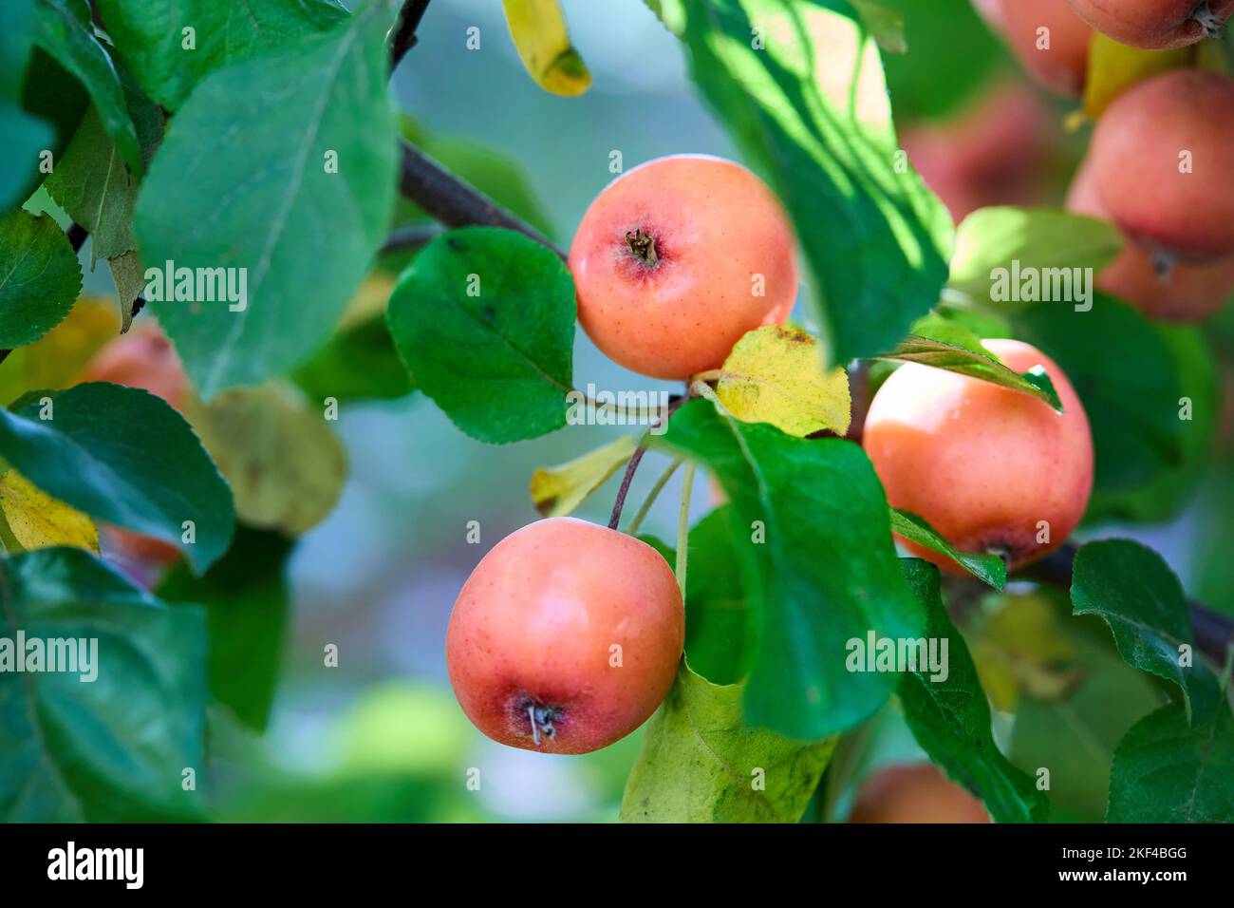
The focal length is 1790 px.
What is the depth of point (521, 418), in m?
0.271
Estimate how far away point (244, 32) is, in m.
0.261
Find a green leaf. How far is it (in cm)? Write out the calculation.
Location: (805, 566)
Edges: (760, 425), (851, 727)
Span in pixels = √((851 - 760)² + (727 - 425)²) = 315 px
Actual span ≈ 4.0 cm
Depth = focal length · actual span / span in pixels = 1790 · 4.0 / 315 = 22.7 cm
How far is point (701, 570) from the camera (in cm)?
29.2
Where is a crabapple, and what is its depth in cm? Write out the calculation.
Location: (564, 636)
Edges: (468, 715), (661, 558)
Span in pixels = √((661 - 468)² + (715 - 558)²) = 249 px
Actual span ≈ 3.5 cm
Depth = focal length · actual span / span in pixels = 1790 · 3.5 / 249 = 25.2 cm
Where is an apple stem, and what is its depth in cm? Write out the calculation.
Location: (683, 529)
Edges: (682, 599), (687, 463)
Span in pixels = √((687 - 682)² + (599 - 463)²) = 136 px
Actual span ≈ 2.1 cm
Depth = focal length · actual span / span in pixels = 1790 · 2.1 / 136 = 27.6 cm
